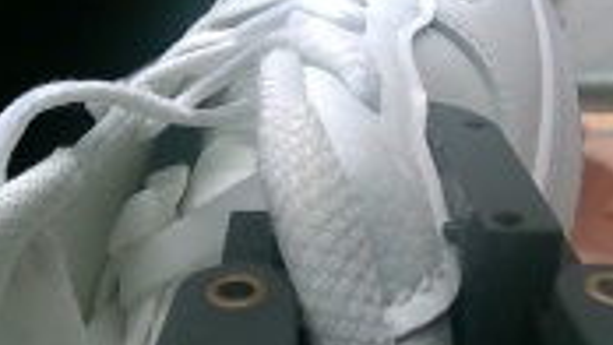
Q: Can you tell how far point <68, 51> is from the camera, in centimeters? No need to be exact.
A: 134cm
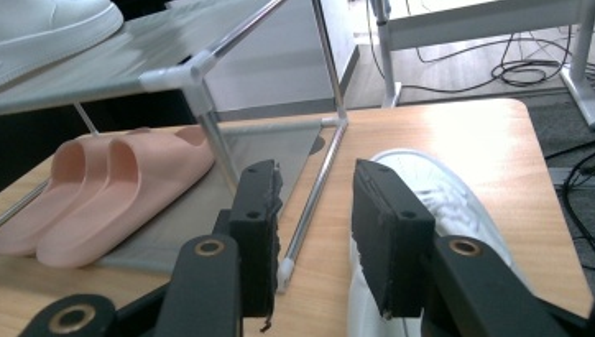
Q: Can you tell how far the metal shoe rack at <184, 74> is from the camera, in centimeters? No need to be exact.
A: 19cm
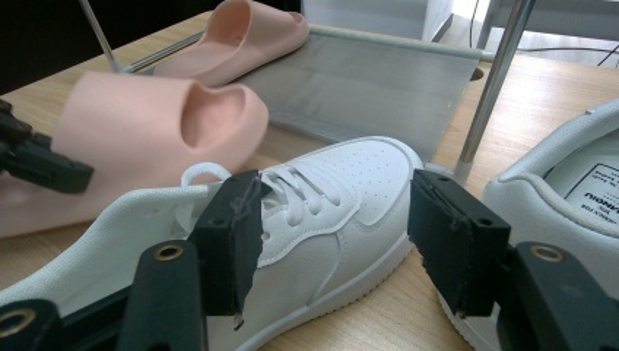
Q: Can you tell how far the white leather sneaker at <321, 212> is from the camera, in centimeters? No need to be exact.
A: 16cm
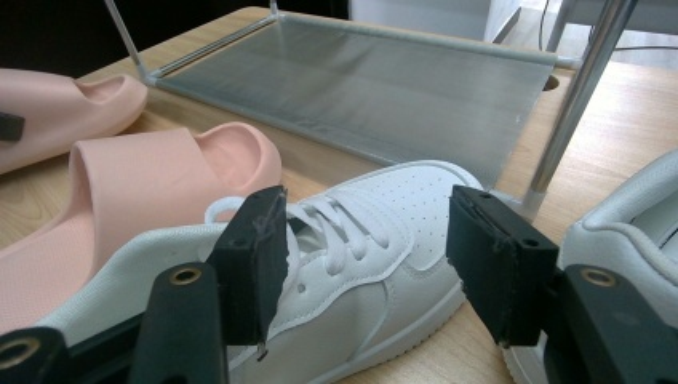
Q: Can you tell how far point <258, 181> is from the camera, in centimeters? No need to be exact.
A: 25cm
